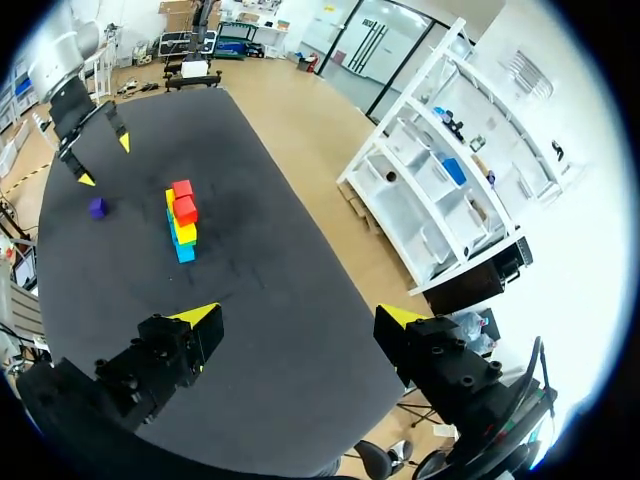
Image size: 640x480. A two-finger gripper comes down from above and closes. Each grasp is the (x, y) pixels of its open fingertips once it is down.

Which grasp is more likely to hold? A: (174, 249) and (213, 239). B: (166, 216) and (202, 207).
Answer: B

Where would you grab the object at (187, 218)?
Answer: [[167, 214], [200, 207]]

